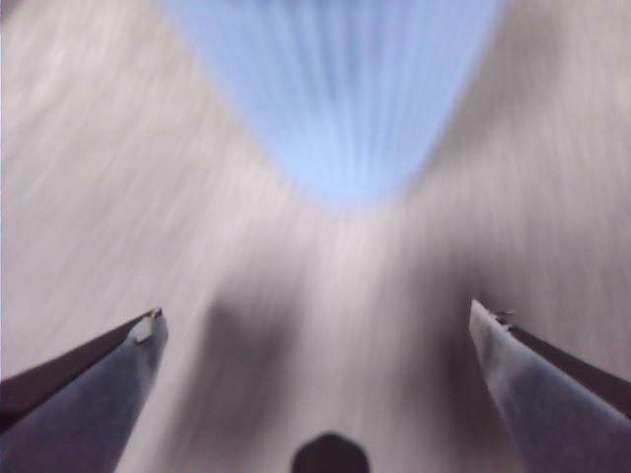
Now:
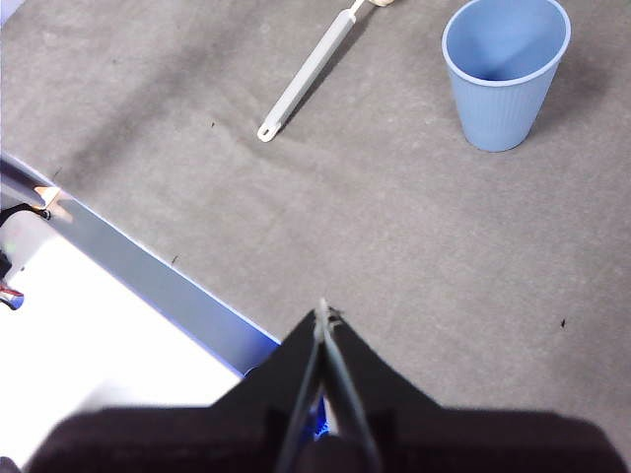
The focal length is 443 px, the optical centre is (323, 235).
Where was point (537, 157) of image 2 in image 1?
[465, 207]
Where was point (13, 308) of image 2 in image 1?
out of view
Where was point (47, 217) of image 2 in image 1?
out of view
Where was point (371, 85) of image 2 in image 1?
[62, 84]
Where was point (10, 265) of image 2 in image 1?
out of view
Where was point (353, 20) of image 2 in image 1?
out of view
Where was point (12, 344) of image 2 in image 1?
out of view
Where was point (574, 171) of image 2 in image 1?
[557, 233]
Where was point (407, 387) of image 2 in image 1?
on the gripper
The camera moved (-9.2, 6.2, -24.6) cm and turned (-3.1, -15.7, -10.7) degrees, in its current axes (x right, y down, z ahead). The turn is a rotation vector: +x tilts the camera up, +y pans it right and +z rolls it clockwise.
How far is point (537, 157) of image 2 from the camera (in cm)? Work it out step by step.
Match in image 1: (465, 207)
Lens distortion: small
Without the rotation = (465, 207) rotated by (3.1, 15.7, 10.7) degrees = (622, 220)
Disparity in x = 622 - 537 = 85 px
Pixels from centre = 622 - 323 = 299 px
Depth = (focal length * move right - pixels from centre * move ahead) / disparity = (443 * (-9.2) - 299 * (-24.6)) / 85 = (-4075.6 - (-7355.4)) / 85 = 3279.8 / 85 = 38.6 cm
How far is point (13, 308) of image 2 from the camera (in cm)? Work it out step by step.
Match in image 1: out of view, so can't triangulate
Depth ≈ 48.0 cm
